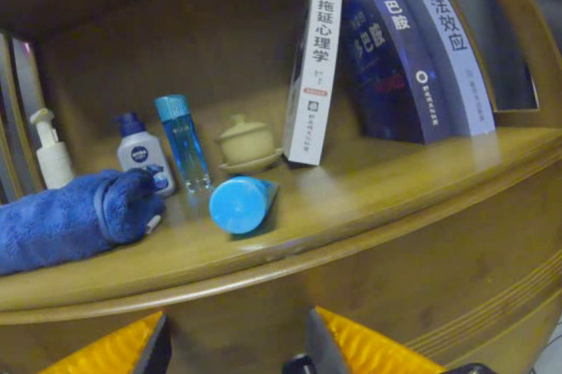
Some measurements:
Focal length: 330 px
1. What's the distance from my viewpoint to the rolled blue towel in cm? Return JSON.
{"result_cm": 20.8}
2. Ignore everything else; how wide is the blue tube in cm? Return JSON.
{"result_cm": 3.4}
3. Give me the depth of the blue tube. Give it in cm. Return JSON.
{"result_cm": 17.3}
